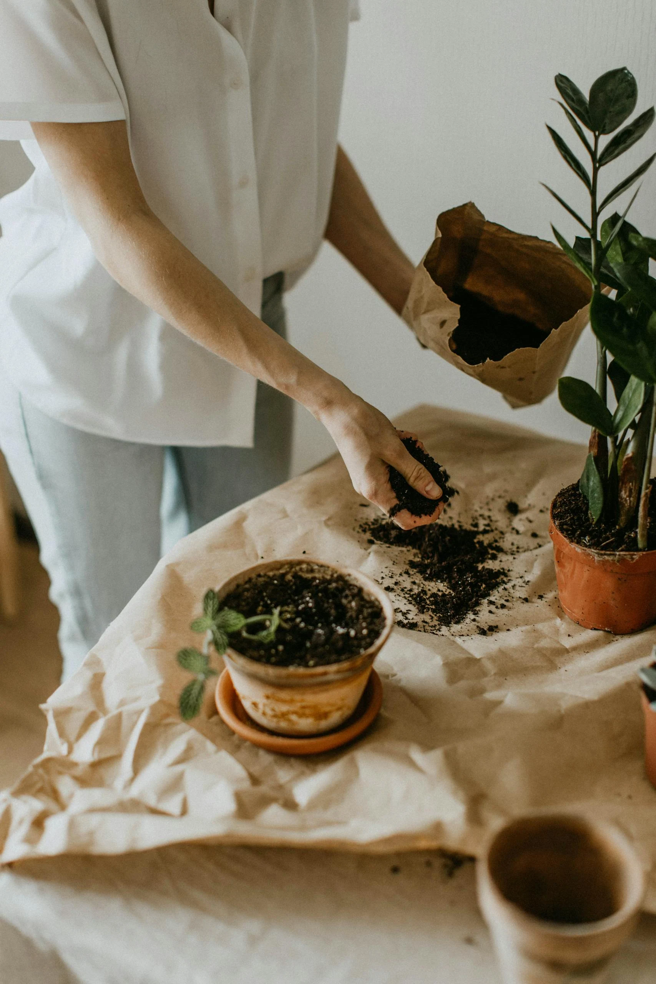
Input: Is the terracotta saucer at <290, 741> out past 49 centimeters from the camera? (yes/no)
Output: Yes
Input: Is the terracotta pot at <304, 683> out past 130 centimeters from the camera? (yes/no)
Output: No
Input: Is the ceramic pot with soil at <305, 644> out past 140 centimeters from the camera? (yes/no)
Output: No
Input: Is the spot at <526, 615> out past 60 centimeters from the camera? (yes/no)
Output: Yes
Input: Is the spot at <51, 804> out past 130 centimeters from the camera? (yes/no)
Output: No
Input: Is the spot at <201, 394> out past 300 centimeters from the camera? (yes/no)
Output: No
